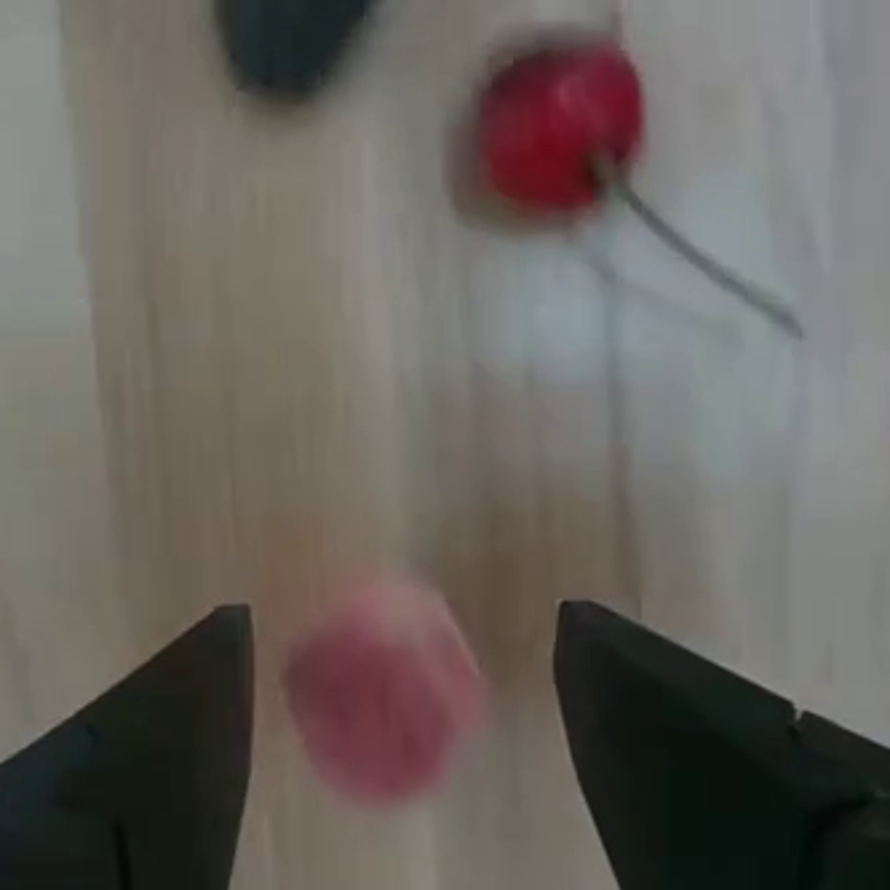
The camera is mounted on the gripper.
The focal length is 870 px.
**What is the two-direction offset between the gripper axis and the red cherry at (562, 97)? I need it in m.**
0.020 meters right, 0.063 meters up

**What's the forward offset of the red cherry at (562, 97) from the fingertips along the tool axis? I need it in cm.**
2.4 centimeters

